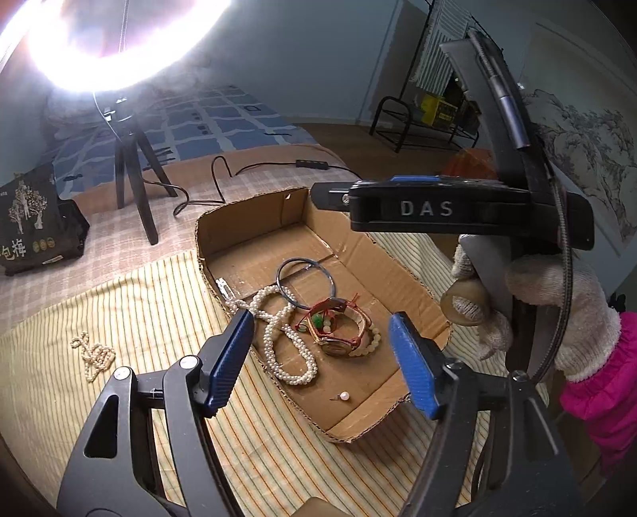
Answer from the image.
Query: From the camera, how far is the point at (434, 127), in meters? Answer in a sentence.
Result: From the lens, the point at (434, 127) is about 1.803 meters away.
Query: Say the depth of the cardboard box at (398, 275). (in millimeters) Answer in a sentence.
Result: Looking through the camera, the cardboard box at (398, 275) is about 264 millimeters away.
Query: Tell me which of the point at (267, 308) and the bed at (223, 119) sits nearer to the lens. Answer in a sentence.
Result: Of the point at (267, 308) and the bed at (223, 119), the camera is closer to the point at (267, 308).
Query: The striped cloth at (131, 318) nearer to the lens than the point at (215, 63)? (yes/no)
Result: Yes
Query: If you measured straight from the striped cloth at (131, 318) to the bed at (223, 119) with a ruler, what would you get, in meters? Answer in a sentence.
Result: The actual distance between the striped cloth at (131, 318) and the bed at (223, 119) is close to 0.712 meters.
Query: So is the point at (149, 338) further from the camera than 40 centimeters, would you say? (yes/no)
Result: No
